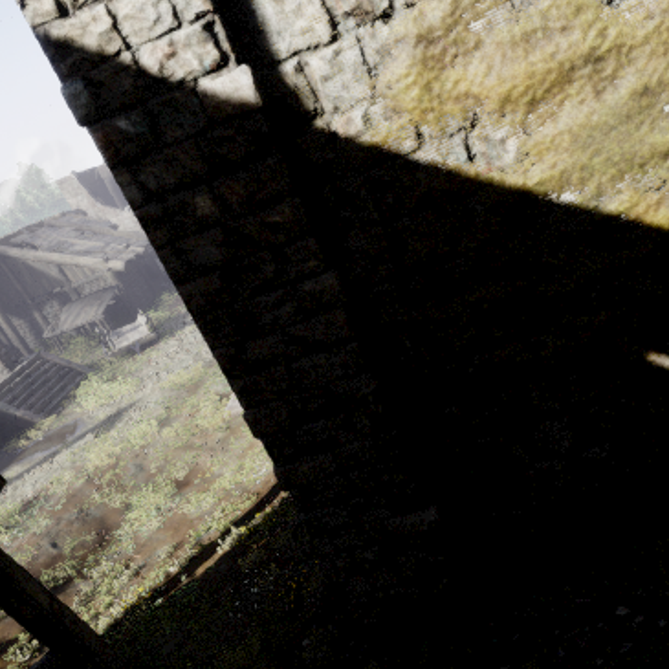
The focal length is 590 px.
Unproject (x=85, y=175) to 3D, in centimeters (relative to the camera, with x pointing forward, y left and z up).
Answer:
(5334, 2087, 1329)

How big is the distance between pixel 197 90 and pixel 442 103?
6.04ft

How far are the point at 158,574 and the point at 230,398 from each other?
6.36m

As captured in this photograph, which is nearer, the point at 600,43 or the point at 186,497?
the point at 600,43

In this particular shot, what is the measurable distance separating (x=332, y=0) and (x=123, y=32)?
1503 millimetres

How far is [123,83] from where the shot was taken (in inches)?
181

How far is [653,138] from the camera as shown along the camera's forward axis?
14.8 ft

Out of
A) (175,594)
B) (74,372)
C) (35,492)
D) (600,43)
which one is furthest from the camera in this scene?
(74,372)

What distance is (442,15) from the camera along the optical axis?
4383mm

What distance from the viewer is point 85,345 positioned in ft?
94.2

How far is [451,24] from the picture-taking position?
14.4ft

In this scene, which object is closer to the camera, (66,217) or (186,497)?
(186,497)

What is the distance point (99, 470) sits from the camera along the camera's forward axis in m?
15.8

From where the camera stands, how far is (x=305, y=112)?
4792 mm

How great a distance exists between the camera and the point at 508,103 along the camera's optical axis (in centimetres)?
455

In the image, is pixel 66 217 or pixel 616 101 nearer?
pixel 616 101

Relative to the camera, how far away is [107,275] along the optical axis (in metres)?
31.2

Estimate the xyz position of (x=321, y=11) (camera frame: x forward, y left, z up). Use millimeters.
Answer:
(4508, 68, 2352)

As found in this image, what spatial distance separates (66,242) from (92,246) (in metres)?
1.38

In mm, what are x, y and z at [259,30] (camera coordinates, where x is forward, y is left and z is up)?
(4607, 532, 2246)

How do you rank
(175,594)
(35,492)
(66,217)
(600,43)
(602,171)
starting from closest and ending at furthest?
(600,43), (602,171), (175,594), (35,492), (66,217)

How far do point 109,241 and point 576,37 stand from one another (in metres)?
33.3

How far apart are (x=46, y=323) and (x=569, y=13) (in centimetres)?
3292
